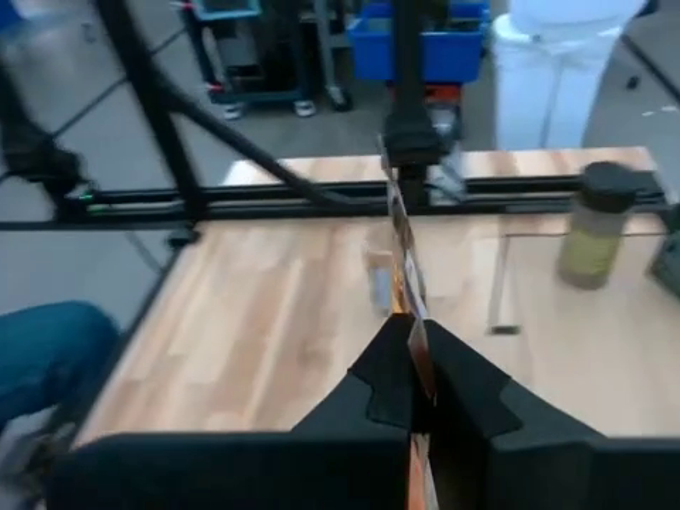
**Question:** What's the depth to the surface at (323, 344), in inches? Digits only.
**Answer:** 22.4

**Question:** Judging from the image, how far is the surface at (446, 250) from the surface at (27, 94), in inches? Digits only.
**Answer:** 149.6

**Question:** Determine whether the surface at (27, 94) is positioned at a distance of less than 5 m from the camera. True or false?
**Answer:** true

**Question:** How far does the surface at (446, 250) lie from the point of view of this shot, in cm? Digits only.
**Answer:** 66.0

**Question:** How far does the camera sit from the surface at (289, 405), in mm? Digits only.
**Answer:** 515

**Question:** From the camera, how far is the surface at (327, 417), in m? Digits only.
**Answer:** 0.062

